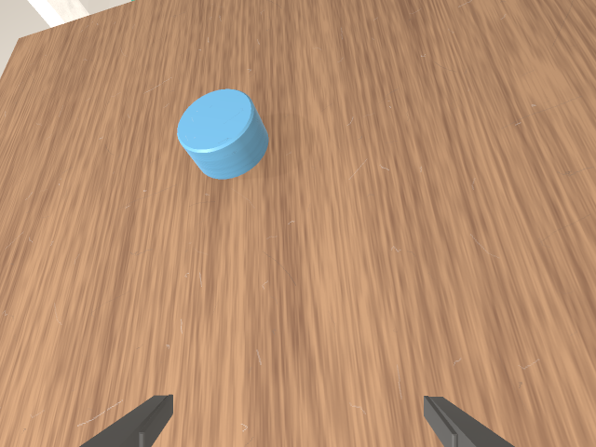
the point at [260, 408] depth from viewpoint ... 18.9 centimetres
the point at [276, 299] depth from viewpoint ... 21.3 centimetres
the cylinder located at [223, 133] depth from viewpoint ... 24.0 centimetres
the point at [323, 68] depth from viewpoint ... 28.7 centimetres
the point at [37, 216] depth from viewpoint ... 29.2 centimetres
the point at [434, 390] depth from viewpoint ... 17.4 centimetres
